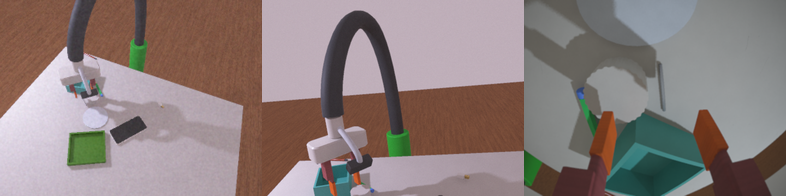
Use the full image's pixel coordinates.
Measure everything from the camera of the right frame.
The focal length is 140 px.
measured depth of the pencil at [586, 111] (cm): 13.5
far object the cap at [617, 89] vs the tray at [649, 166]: tray
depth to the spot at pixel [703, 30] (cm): 11.4
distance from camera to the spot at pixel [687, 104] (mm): 152
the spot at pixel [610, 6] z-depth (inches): 3.7
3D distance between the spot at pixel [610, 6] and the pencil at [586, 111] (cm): 10.2
